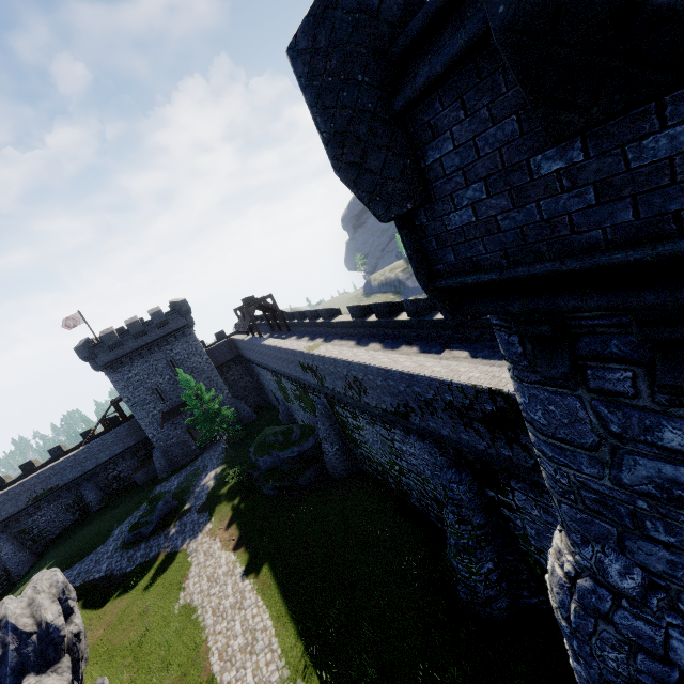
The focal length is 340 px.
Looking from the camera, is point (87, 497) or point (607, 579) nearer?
point (607, 579)

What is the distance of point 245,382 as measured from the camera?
46406mm

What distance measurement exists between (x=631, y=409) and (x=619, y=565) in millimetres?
2449

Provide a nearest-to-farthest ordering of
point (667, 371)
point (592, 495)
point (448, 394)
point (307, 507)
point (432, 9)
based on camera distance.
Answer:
1. point (432, 9)
2. point (667, 371)
3. point (592, 495)
4. point (448, 394)
5. point (307, 507)

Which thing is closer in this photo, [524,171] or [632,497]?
[524,171]

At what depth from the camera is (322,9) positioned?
296cm

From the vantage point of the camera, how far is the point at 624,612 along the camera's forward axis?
169 inches

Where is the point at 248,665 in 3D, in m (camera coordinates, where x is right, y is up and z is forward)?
(-4.20, -14.52, 15.36)

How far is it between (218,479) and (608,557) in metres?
33.7

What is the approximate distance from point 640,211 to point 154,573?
3161cm

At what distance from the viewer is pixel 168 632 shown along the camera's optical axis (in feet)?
61.3

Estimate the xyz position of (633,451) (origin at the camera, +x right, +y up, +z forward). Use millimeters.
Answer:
(2931, -1102, 3441)

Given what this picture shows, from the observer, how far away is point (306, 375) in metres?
22.9

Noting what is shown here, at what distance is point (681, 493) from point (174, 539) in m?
31.9

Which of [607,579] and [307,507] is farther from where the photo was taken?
[307,507]

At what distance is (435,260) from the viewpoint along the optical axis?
3.67m

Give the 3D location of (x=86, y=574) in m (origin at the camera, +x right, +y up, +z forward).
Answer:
(-19.95, -18.12, 26.66)

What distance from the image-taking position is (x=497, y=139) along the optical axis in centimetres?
255

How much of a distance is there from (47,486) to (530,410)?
5014 cm

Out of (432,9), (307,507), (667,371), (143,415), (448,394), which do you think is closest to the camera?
(432,9)

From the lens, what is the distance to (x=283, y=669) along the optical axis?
47.8 feet

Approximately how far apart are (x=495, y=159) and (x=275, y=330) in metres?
38.7

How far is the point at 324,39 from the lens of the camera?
304cm
